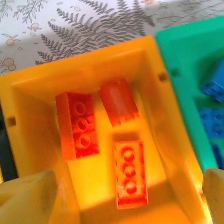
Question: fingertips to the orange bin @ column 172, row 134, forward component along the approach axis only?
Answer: 1.8 in.

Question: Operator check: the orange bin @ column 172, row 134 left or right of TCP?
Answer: Right.

